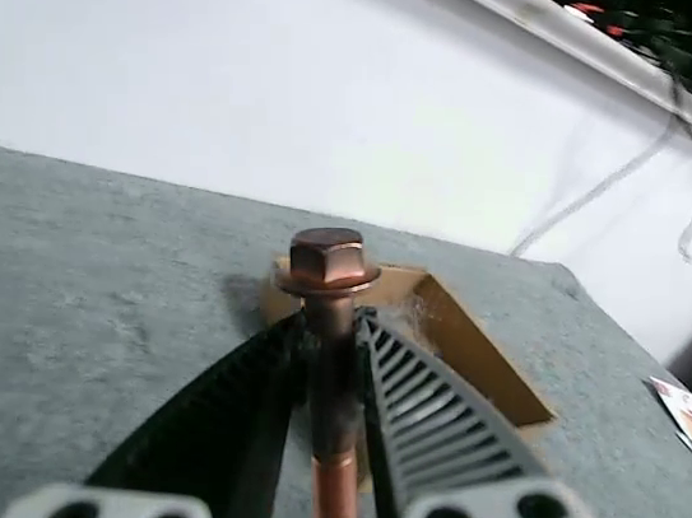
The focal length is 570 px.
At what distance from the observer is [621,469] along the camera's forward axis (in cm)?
46.6

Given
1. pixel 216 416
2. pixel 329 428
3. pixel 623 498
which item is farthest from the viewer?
pixel 623 498

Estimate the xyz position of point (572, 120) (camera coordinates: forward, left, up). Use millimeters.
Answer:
(654, -256, 157)

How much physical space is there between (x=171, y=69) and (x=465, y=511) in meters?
0.419

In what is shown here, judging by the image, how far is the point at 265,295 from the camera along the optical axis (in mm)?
417

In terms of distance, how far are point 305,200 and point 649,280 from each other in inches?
25.20

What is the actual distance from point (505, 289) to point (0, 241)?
0.523m

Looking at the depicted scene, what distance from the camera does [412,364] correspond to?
10.6 centimetres

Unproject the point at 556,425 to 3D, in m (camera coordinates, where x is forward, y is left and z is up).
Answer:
(0.475, -0.171, -0.135)

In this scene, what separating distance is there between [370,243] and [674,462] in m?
0.339

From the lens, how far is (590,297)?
878 millimetres

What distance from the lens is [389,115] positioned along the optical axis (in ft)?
1.766

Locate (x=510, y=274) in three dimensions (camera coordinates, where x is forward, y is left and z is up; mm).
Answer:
(740, -210, -19)

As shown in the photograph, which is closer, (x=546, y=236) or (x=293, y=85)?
(x=293, y=85)

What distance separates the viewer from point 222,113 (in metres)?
0.465

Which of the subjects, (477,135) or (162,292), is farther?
(477,135)

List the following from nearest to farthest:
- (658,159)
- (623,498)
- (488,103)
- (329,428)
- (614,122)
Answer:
(329,428), (623,498), (488,103), (614,122), (658,159)

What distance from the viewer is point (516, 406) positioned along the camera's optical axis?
1.324ft

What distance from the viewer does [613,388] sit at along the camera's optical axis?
0.591 metres

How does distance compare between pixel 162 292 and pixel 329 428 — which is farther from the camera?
pixel 162 292

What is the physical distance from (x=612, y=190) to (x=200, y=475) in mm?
779

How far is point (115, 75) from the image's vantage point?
1.355 ft

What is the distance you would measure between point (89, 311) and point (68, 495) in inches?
11.10
